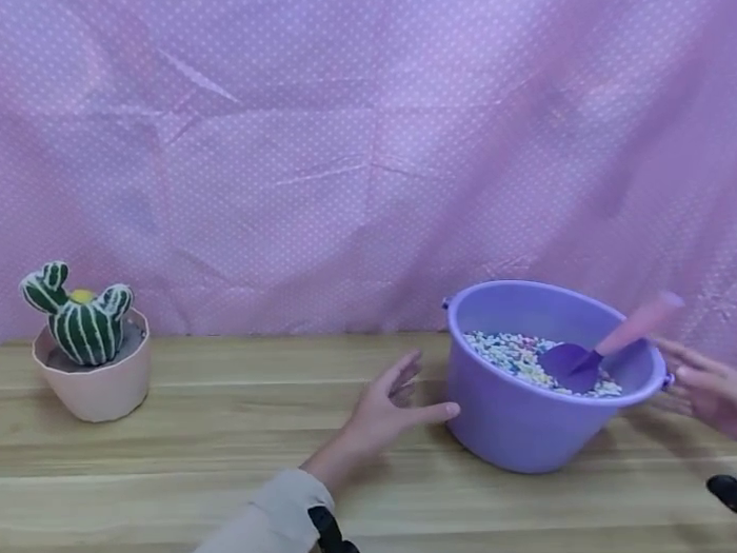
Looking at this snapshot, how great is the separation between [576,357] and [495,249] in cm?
19.3

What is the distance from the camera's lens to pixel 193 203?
592 millimetres

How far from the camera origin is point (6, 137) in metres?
0.471

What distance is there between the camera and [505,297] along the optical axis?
64.5 cm

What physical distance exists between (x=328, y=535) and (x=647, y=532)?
1.112ft

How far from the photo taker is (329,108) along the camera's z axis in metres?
0.561

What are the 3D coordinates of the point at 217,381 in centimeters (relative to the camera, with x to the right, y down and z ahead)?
(-21.0, 16.4, 66.4)

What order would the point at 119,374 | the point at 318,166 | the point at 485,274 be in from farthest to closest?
the point at 485,274, the point at 318,166, the point at 119,374

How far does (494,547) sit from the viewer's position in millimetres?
545

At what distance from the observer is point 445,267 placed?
745 millimetres

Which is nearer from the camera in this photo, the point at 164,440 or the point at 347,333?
the point at 164,440

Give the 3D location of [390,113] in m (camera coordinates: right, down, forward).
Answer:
(0.025, -0.210, 0.575)

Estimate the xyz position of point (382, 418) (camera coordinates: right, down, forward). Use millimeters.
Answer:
(12, 166, 538)

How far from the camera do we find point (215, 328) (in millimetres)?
736

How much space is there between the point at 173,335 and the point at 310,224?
30.5 cm

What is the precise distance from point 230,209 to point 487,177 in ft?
1.098

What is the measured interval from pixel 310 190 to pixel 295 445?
35.2 cm

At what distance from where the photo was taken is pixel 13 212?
532 millimetres

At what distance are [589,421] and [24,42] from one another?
27.85 inches

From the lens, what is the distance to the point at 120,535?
1.567 ft

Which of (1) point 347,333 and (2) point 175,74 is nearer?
(2) point 175,74

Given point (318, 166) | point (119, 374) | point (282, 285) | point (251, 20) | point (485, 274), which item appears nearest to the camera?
point (251, 20)

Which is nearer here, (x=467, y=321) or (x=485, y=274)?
(x=467, y=321)
